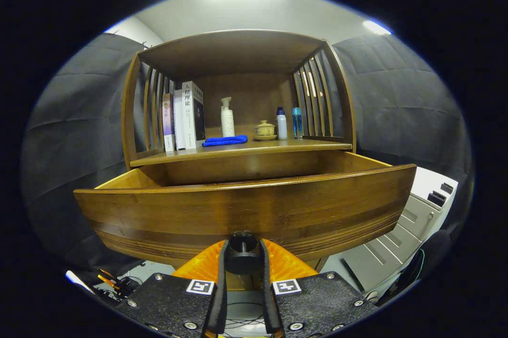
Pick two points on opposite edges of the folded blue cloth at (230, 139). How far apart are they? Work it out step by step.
True span ≈ 14.6 cm
Edges: (203, 143), (247, 138)
Span in the image = √((247 − 203)² + (143 − 138)²) = 44 px
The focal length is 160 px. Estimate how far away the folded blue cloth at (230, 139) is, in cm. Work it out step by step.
Distance from the camera = focal length × true span / span in the image = 160 × 14.6 / 44 = 53.1 cm
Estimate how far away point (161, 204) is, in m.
0.141
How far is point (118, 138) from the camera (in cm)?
70.7
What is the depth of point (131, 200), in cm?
14.0
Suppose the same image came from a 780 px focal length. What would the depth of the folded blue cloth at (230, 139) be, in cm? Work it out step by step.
Distance from the camera = focal length × true span / span in the image = 780 × 14.6 / 44 = 258.8 cm
